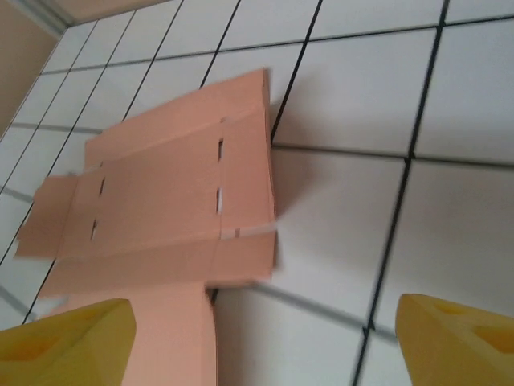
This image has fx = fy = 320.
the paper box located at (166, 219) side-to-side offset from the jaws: Left by 78 millimetres.
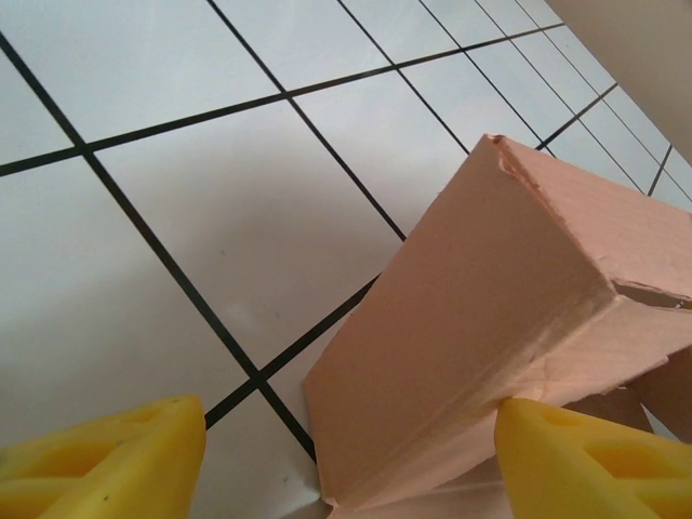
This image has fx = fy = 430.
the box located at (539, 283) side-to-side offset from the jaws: Right by 31 millimetres.
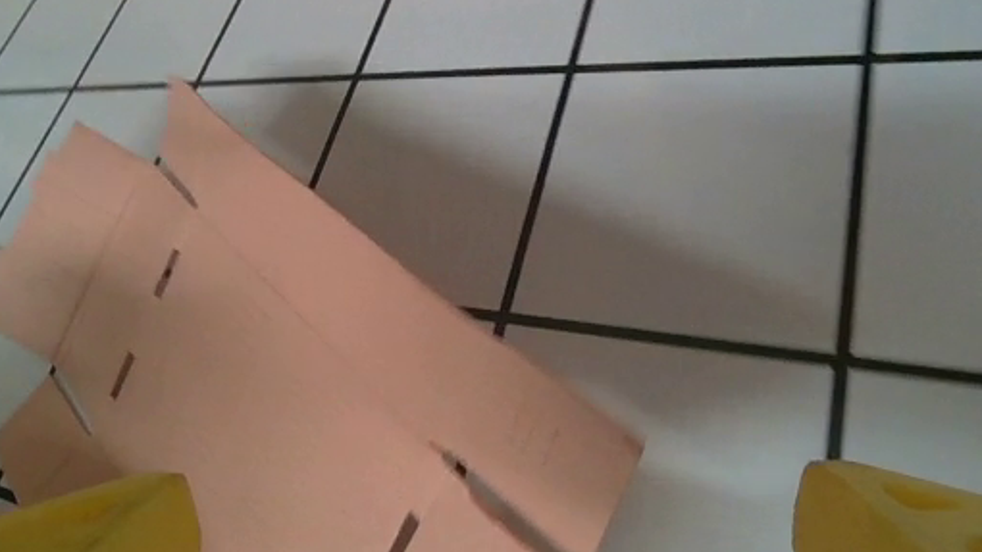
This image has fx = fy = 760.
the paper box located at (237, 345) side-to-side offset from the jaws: Left by 84 millimetres.
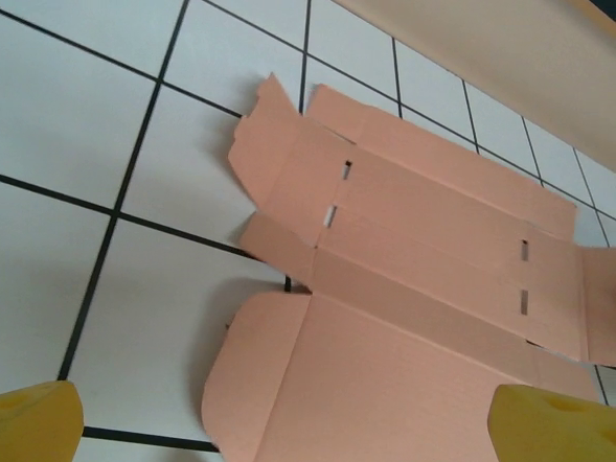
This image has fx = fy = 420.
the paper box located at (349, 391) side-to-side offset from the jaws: Right by 37 millimetres.
